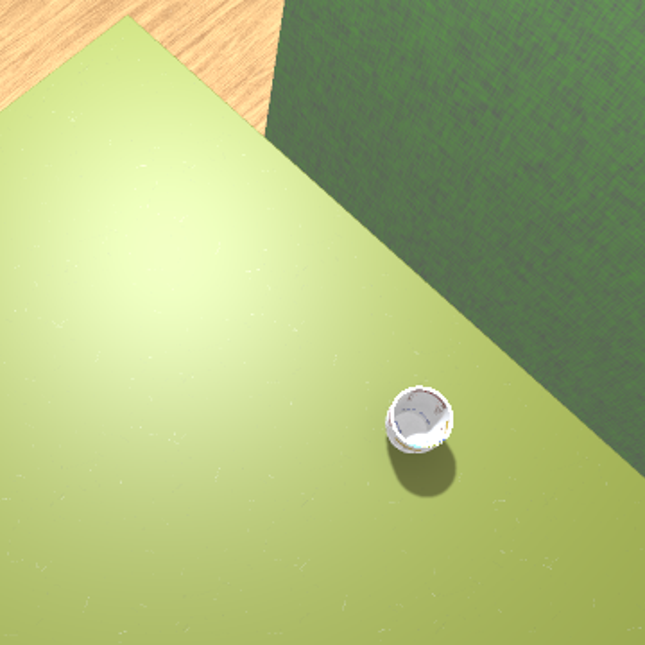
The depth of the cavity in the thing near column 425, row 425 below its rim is 6.6 centimeters.
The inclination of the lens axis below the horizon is 69 deg.
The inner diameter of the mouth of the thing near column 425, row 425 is 6.3 centimeters.
